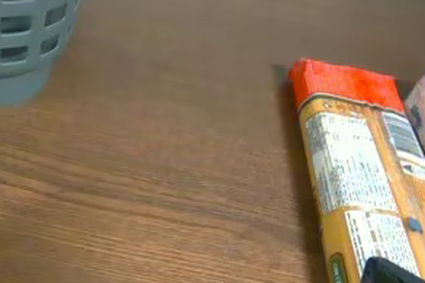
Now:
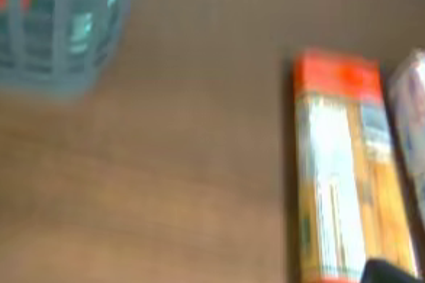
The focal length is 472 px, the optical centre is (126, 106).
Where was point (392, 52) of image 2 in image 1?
[396, 63]
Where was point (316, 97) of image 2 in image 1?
[327, 102]
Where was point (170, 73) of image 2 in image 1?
[142, 77]
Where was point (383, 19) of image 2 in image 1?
[379, 30]
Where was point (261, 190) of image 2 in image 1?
[270, 220]
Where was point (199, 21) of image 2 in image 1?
[174, 23]
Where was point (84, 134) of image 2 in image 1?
[29, 148]
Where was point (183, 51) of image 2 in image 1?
[157, 54]
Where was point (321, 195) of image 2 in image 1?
[354, 219]
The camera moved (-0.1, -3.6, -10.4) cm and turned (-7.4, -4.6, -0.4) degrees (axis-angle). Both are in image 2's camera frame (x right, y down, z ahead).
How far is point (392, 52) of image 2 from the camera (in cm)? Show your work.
In image 1: (396, 63)
Lens distortion: small
With the camera's turn undone = (396, 63) rotated by (7.4, 4.6, 0.4) degrees = (456, -1)
Disparity in x = 456 − 392 = 64 px
Pixels from centre = 456 − 126 = 330 px
Depth = (focal length × move right − pixels from centre × move ahead) / disparity = (472 × (-0.1) − 330 × (-10.4)) / 64 = (-47.2 − (-3432)) / 64 = 3384.8 / 64 = 52.9 cm
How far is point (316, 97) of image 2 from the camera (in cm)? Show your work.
In image 1: (327, 102)
Lens distortion: small
With the camera's turn undone = (327, 102) rotated by (7.4, 4.6, 0.4) degrees = (376, 41)
Disparity in x = 376 − 316 = 60 px
Pixels from centre = 376 − 126 = 250 px
Depth = (focal length × move right − pixels from centre × move ahead) / disparity = (472 × (-0.1) − 250 × (-10.4)) / 60 = (-47.2 − (-2600)) / 60 = 2552.8 / 60 = 42.5 cm
